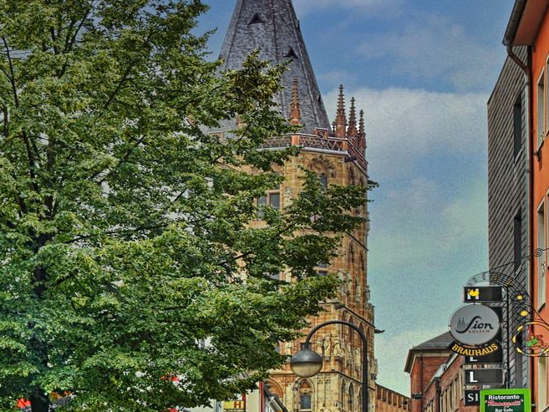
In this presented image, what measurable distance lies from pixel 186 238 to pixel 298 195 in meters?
3.55

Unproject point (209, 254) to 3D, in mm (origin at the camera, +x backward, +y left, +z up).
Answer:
(-28001, 1106, -822)

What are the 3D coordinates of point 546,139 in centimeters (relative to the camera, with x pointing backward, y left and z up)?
(-3494, -569, 138)

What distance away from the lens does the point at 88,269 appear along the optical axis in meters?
25.4

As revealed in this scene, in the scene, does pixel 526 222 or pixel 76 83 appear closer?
pixel 76 83

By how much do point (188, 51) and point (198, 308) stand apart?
5.38 m

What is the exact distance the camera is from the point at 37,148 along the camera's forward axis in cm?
2675

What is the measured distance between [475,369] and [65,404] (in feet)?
71.2

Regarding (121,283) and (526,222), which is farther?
(526,222)

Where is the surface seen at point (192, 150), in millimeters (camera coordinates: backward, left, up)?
(-28378, 1405, 957)

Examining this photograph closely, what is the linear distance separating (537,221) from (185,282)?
41.8ft

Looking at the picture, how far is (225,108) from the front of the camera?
1144 inches

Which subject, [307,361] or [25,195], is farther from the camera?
[307,361]

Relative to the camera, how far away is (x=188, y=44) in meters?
29.2

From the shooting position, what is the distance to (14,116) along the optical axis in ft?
85.6

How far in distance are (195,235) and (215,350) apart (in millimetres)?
1986

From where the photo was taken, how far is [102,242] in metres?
26.5

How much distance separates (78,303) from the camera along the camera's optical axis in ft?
83.5

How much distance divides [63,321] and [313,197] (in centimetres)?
574

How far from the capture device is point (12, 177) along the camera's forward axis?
26.0 meters

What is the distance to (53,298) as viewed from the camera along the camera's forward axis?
26235 millimetres
